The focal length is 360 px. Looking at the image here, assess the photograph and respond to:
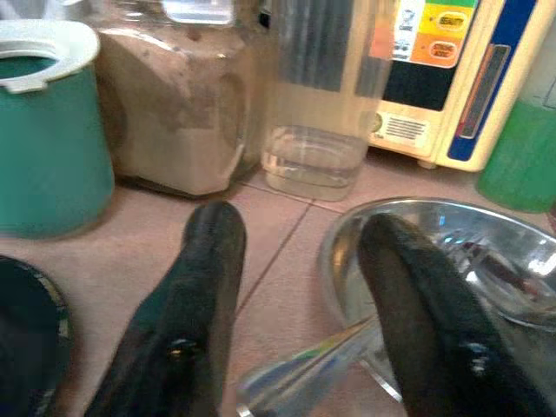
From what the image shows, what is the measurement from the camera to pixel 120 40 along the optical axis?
0.653ft

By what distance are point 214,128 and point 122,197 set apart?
3.41 inches

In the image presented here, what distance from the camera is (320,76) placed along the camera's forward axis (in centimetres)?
23.6

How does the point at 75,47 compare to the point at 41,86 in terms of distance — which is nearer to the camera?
the point at 41,86

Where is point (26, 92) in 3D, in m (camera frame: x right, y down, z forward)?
(-0.116, -0.053, 0.158)

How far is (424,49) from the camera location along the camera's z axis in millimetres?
260

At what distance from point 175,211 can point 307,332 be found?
0.127 metres

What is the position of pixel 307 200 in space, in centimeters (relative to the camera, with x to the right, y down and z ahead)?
(2.1, -0.6, 27.6)

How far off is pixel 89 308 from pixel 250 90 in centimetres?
15.9

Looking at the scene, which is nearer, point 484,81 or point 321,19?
point 321,19

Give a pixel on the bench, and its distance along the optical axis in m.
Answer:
(287,287), 0.197 m

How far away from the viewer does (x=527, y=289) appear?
7.71 inches

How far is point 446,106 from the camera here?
0.273 meters

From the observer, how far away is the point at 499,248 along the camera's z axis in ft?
0.708

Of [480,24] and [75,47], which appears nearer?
[75,47]

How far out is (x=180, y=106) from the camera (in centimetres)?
21.1

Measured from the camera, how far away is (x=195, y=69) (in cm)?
20.0

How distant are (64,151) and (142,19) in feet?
0.278
